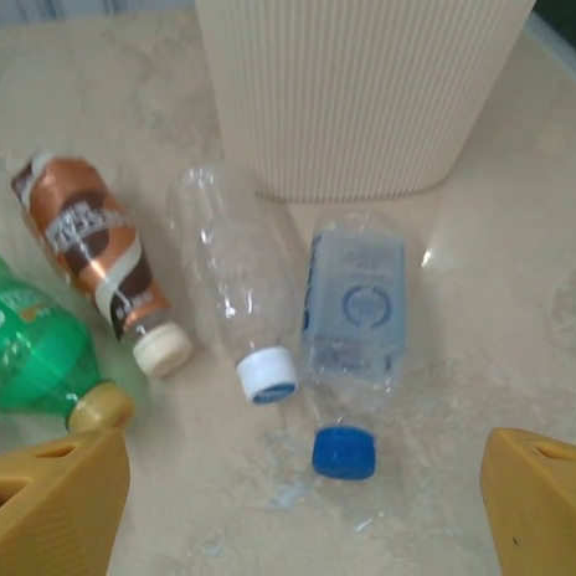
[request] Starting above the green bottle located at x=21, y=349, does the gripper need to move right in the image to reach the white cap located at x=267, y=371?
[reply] Yes.
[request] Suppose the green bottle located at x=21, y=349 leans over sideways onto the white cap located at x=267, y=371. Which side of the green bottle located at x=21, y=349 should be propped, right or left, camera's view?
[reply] Right.
